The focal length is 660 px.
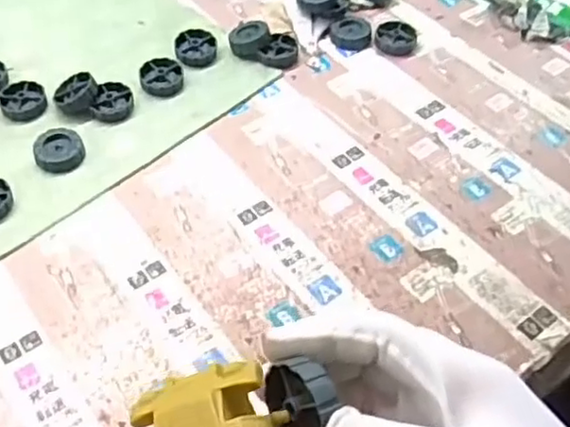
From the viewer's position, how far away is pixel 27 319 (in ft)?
1.44

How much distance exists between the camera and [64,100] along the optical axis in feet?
1.81

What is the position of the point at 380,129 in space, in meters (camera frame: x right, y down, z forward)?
(0.081, -0.071, 0.561)

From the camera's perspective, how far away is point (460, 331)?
17.52 inches

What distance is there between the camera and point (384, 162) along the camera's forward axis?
1.755ft

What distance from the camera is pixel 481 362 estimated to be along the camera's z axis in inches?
10.88

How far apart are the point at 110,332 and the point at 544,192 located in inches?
13.56

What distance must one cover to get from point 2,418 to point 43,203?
0.17 meters

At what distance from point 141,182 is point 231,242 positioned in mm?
92

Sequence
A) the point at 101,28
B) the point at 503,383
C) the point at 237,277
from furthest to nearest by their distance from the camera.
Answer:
1. the point at 101,28
2. the point at 237,277
3. the point at 503,383

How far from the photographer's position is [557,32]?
638mm

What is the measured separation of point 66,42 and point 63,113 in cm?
9.7

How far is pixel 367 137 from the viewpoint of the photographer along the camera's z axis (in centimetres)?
55.4

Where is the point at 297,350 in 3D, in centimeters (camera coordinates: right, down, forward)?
(0.5, 5.8, 28.1)

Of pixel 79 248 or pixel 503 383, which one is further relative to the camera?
pixel 79 248

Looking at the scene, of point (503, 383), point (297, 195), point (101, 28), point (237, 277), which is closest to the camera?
point (503, 383)

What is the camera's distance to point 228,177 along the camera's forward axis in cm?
52.5

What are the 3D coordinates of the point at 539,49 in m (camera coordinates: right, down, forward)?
(0.240, -0.155, 0.635)

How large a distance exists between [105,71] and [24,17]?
0.407 ft

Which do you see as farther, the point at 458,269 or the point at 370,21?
the point at 370,21

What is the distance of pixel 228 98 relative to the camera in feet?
1.90

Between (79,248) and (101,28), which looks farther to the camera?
(101,28)

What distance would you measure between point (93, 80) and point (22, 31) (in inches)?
4.86
